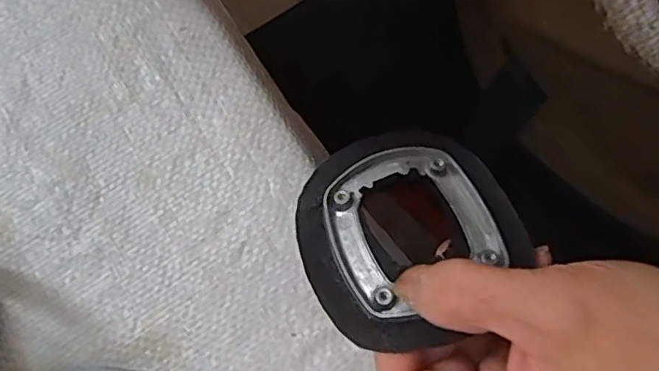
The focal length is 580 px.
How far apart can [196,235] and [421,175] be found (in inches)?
4.09

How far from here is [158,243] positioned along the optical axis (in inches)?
9.99

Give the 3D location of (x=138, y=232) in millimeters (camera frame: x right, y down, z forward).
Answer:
(-85, 21, 255)

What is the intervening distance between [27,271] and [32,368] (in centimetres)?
4.1

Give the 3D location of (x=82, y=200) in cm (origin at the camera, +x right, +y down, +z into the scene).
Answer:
(-11.1, 0.7, 25.7)

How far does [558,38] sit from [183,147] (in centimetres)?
18.0

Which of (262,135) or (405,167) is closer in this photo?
(405,167)

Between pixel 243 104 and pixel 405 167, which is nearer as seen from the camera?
pixel 405 167

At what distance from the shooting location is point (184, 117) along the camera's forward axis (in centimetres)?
26.7

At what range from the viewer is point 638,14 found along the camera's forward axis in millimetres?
248

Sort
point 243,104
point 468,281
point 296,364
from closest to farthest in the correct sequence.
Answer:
1. point 468,281
2. point 296,364
3. point 243,104

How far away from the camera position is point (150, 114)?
26.7 cm

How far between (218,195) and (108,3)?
0.363 feet

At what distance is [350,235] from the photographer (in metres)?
0.209

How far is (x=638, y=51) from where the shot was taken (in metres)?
0.250

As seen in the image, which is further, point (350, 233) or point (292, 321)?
point (292, 321)

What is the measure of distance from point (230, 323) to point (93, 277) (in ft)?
0.209

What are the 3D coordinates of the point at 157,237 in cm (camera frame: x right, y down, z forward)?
(-7.6, 2.3, 25.4)

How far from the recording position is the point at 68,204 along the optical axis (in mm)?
256

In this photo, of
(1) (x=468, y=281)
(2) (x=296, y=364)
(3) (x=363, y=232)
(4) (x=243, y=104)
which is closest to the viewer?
(1) (x=468, y=281)

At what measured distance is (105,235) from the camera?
0.834ft

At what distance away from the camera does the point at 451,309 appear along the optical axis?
172 mm

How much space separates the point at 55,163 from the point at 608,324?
8.98 inches
